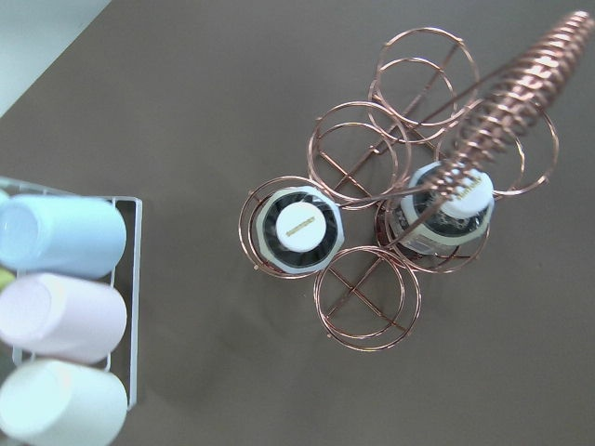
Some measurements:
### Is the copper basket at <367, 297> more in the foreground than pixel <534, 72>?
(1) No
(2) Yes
1

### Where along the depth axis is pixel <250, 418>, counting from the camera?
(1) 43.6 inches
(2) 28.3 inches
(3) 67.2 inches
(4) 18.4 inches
4

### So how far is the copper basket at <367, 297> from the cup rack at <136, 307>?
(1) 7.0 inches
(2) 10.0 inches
2

